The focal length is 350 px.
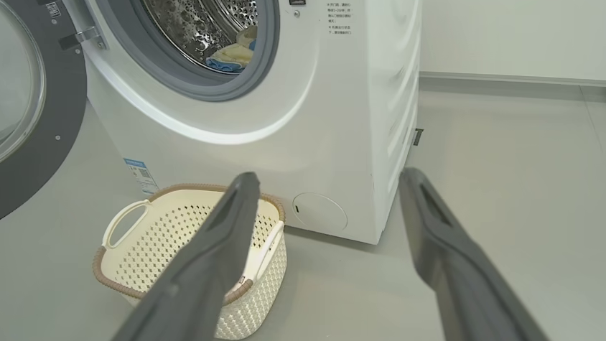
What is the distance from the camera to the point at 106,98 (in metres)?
0.696

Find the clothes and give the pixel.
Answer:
(233, 57)

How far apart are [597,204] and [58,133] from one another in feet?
3.252

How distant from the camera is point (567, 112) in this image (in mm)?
917

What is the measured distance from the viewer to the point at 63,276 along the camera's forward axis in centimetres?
77.4

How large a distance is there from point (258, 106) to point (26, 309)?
59.7cm

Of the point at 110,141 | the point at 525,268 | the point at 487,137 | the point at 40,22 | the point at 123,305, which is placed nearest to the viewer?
the point at 40,22

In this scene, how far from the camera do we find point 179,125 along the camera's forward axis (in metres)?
0.674

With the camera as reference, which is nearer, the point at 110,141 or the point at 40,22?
the point at 40,22

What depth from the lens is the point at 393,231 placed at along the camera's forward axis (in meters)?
0.708

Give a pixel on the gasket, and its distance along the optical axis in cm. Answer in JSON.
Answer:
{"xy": [263, 57], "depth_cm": 50.1}

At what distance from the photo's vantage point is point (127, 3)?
0.584 metres

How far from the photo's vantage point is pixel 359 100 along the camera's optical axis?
0.468 m

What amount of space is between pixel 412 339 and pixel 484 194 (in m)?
0.356

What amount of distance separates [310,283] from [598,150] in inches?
28.98

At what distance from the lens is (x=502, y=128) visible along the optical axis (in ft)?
2.968

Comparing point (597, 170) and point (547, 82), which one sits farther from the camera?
point (547, 82)

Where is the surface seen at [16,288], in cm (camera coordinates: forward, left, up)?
(77.1, 57.6, -23.6)

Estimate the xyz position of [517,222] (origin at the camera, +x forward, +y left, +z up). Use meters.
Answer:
(0.676, -0.416, -0.101)
